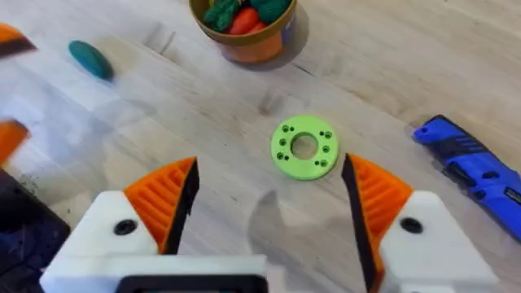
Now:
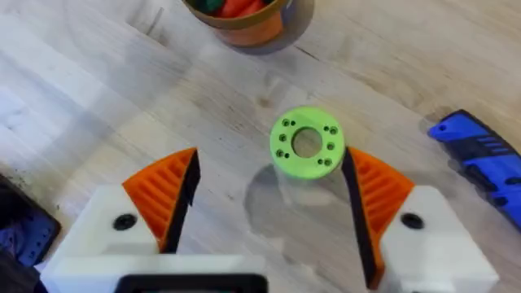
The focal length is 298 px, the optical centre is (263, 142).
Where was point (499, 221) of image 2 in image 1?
[480, 216]
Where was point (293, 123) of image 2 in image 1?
[292, 129]
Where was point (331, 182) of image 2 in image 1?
[328, 183]
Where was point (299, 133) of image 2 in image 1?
[297, 138]
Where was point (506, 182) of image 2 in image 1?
[483, 177]
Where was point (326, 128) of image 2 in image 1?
[321, 133]
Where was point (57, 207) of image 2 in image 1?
[68, 210]
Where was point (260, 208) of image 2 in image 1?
[262, 208]
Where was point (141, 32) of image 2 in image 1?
[155, 52]
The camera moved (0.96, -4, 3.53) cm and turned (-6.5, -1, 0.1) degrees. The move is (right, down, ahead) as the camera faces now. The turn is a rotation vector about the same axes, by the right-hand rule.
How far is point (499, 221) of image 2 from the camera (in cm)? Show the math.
Match in image 1: (480, 216)
Lens distortion: small
With the camera's turn undone = (480, 216) rotated by (6.5, 1, -0.1) degrees = (483, 181)
Shift in y = 181 - 221 = -40 px
Pixels from centre = 181 - 142 = 39 px
Depth = (focal length * move down - pixels from centre * move ahead) / shift = (298 * (-4) - 39 * 3.53) / (-40) = (-1192 - 137.67) / (-40) = -1329.67 / (-40) = 33.2 cm
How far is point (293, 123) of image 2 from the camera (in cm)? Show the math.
Match in image 1: (292, 129)
Lens distortion: small
With the camera's turn undone = (292, 129) rotated by (6.5, 1, -0.1) degrees = (298, 95)
Shift in y = 95 - 123 = -28 px
Pixels from centre = 95 - 142 = -47 px
Depth = (focal length * move down - pixels from centre * move ahead) / shift = (298 * (-4) - (-47) * 3.53) / (-28) = (-1192 - (-165.91)) / (-28) = -1026.09 / (-28) = 36.6 cm
